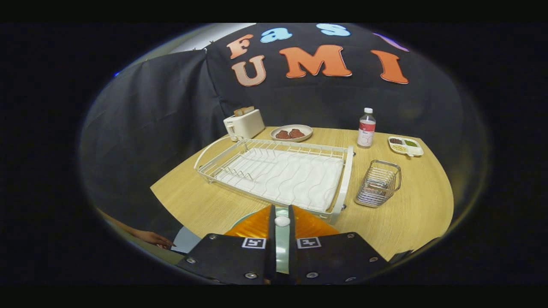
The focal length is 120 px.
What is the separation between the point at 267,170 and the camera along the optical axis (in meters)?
0.394

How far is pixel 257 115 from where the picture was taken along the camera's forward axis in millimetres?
640

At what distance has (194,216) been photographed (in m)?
0.261

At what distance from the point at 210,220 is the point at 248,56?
32.83 inches

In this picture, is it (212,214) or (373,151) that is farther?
(373,151)

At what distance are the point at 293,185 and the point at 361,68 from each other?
1.958 ft

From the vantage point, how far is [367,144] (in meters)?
0.376

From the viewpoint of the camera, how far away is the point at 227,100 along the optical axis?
2.696ft

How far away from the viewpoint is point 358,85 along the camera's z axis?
0.407 metres

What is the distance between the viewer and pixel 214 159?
39.7 centimetres

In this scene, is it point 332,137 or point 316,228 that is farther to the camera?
point 332,137

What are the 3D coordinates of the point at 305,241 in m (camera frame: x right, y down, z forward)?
(0.021, 0.065, 0.067)

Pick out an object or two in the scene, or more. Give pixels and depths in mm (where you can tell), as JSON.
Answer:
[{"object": "divided tray", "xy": [405, 146]}, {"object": "wire basket", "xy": [379, 183]}, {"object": "dish rack", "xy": [278, 173], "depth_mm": 372}, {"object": "toaster", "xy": [243, 124], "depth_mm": 565}, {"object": "bottle", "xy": [366, 128], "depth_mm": 346}, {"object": "wooden table", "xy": [411, 205]}]

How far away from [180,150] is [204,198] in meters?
0.638

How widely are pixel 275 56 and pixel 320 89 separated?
307 millimetres

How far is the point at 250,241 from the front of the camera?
6.9cm

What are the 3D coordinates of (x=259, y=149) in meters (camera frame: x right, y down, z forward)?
(-0.079, -0.012, 0.516)

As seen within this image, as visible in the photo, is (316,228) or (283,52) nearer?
(316,228)
